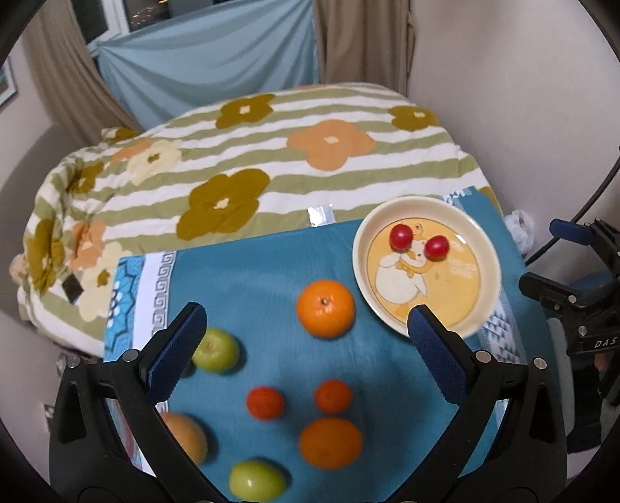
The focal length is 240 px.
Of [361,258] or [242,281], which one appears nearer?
[361,258]

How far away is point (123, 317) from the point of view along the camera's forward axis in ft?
0.856

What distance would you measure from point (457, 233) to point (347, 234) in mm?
164

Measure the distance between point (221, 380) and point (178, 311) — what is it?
110 mm

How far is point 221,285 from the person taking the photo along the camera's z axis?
29.2 centimetres

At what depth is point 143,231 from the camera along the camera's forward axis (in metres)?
0.610

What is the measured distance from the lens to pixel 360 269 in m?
0.256

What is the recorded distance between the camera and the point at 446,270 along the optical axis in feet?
0.888

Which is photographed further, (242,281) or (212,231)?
(212,231)

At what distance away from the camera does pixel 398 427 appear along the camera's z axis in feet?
0.579

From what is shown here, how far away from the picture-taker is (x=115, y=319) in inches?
10.18

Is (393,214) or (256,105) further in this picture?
(256,105)

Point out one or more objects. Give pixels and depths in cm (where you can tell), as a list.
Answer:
- peach-coloured fruit (186,437)
- silver packet (321,215): 57.8 cm
- blue cloth (255,271): 30.2 cm

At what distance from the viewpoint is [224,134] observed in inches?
33.44

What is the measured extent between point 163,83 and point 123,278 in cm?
132.3

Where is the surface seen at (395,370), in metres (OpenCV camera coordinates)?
(0.093, 0.144, 0.216)

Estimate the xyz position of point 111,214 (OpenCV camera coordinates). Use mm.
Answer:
(-739, -84, 667)

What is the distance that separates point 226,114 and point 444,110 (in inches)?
40.28
